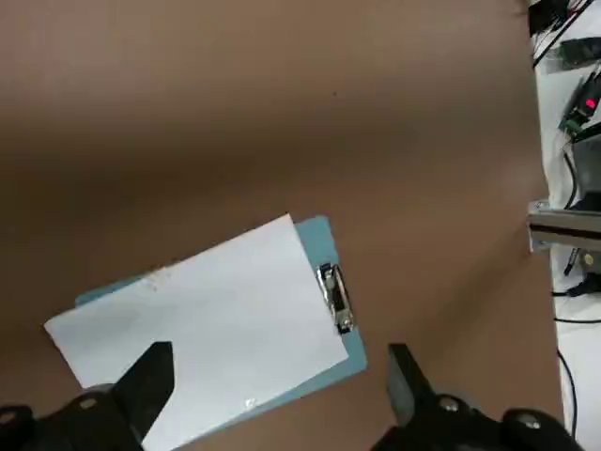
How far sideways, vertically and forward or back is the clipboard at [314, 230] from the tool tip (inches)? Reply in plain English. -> 0.7 inches right, 0.5 inches up and 12.2 inches forward.
